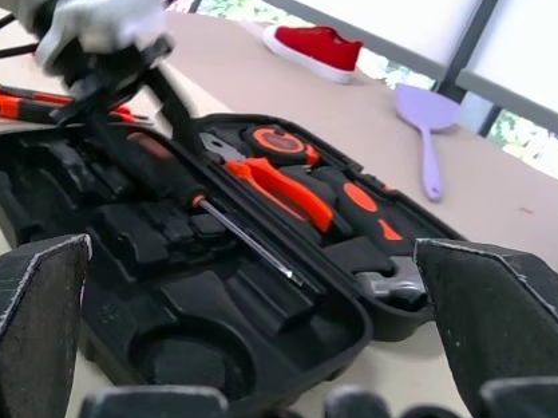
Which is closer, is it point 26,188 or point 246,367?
point 246,367

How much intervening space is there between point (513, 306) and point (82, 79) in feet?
1.026

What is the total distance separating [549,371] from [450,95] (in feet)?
2.925

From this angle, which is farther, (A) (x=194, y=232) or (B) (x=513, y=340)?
(A) (x=194, y=232)

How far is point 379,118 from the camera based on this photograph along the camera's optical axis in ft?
2.363

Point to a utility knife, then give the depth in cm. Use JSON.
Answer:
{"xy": [10, 101], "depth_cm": 39.2}

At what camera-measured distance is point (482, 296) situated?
0.082 m

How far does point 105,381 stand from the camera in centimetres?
22.2

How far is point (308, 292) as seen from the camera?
301mm

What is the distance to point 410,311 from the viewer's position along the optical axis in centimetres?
31.9

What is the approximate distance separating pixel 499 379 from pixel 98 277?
0.233 meters

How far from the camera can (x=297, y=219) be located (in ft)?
1.173

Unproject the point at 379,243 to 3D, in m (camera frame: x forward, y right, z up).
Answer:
(0.371, 0.068, -0.024)

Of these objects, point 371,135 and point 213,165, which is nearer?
point 213,165

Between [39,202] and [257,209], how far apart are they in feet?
0.450

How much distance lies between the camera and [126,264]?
0.917 ft

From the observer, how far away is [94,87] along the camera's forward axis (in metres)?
0.328

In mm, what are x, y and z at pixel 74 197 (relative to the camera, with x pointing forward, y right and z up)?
(315, -126, 7)
